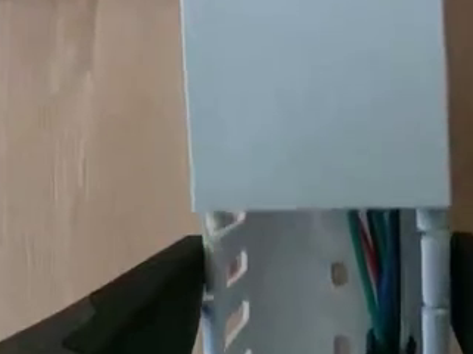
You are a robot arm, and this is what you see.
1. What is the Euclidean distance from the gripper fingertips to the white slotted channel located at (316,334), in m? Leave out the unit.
0.031
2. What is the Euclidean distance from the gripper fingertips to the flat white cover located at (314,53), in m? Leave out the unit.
0.047
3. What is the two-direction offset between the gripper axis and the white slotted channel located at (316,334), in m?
right 0.001; down 0.029
